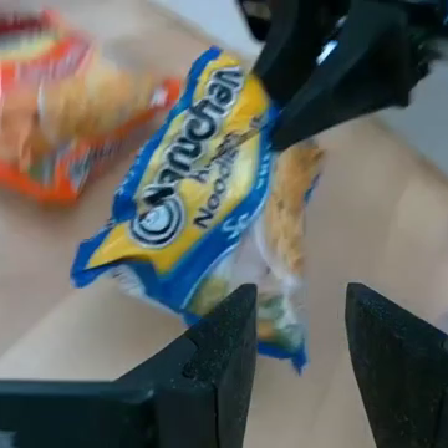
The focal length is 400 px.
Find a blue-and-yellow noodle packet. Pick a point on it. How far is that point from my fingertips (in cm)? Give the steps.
Where the fingertips would meet: at (299, 298), depth ≈ 11.0 cm
Blue-and-yellow noodle packet: at (202, 232), depth ≈ 16.6 cm
Forward = object depth - fingertip depth = 16.6 - 11.0 = 5.6 cm
Right of the fingertips ≈ -3.5 cm
Down from the fingertips ≈ -1.7 cm
Distance = √(forward² + right² + down²) = √(5.6² + (-3.5)² + (-1.7)²) = 6.8 cm
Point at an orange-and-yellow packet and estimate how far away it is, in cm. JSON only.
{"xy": [16, 103], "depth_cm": 20.5}
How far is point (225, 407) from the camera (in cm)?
6.6
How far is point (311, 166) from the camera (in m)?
0.224
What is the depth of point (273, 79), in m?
0.222
